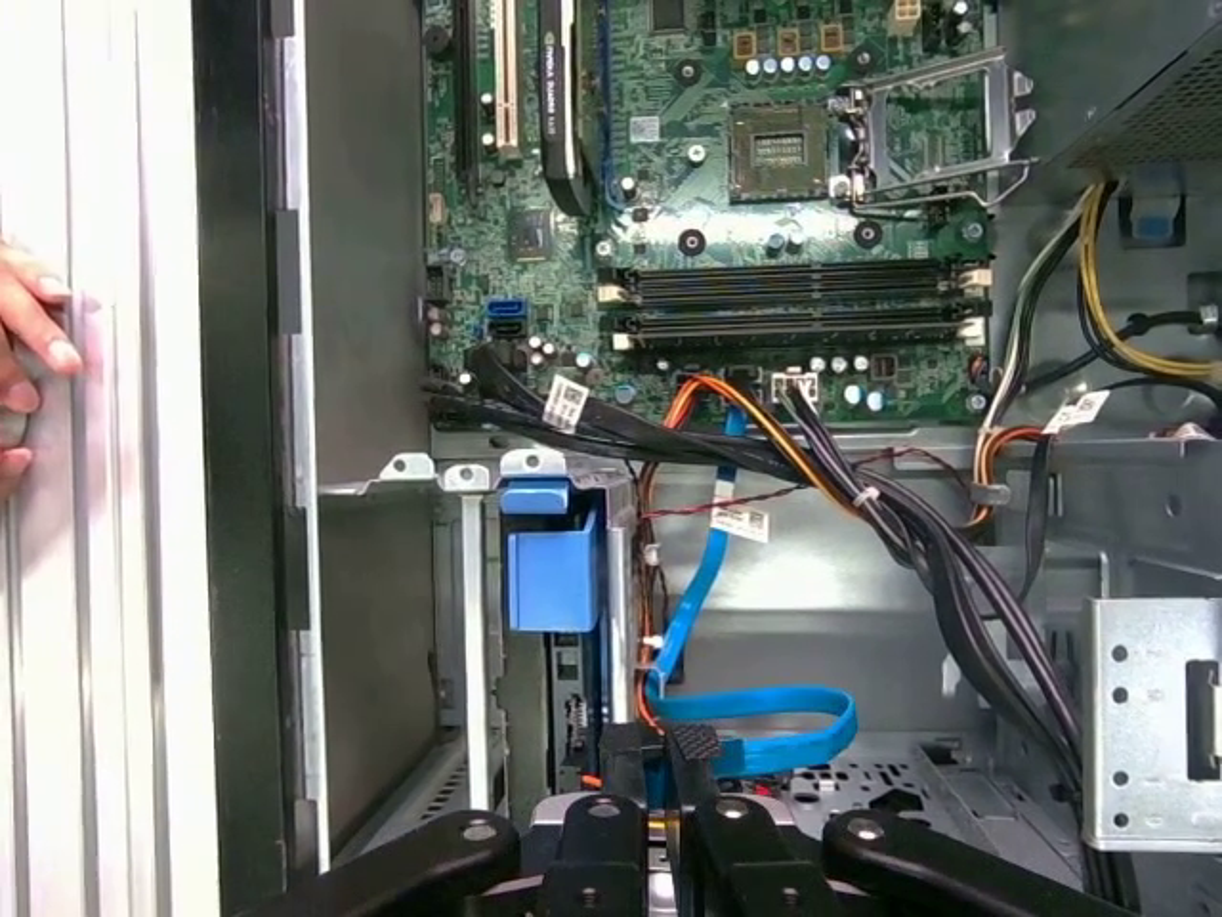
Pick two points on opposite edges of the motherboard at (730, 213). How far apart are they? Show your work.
True size ≈ 24.4 cm
Opposite edges: (428, 213), (986, 213)
Apparent size = 986 − 428 = 558 px
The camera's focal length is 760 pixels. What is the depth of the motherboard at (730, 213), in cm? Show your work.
Depth = focal length × true size / apparent size = 760 × 24.4 / 558 = 33.2 cm
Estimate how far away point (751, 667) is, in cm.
35.2
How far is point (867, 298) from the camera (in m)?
0.322
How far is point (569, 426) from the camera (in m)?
0.274
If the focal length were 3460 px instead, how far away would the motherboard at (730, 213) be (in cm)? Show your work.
Depth = focal length × true size / apparent size = 3460 × 24.4 / 558 = 151.3 cm
